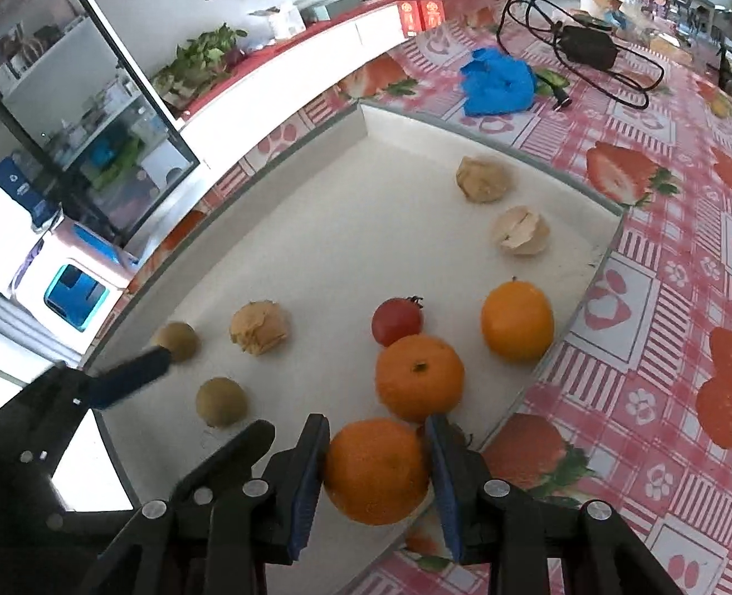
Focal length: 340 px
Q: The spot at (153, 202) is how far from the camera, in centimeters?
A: around 126.3 cm
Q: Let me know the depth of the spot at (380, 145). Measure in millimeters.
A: around 254 mm
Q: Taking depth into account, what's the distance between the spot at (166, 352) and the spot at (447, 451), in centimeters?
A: around 15.6 cm
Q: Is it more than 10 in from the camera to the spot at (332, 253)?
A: no
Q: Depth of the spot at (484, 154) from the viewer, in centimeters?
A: around 19.5 cm
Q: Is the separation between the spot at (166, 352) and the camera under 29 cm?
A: yes
